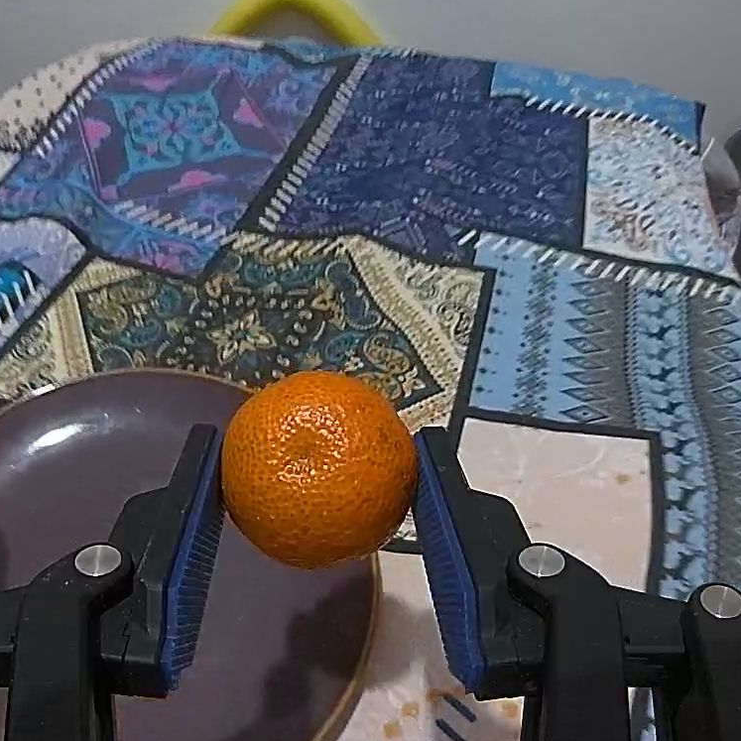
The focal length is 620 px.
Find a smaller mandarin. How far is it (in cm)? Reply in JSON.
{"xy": [319, 470], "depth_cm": 10.3}
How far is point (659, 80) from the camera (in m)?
1.105
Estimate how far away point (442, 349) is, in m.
0.309
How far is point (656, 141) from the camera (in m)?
0.397
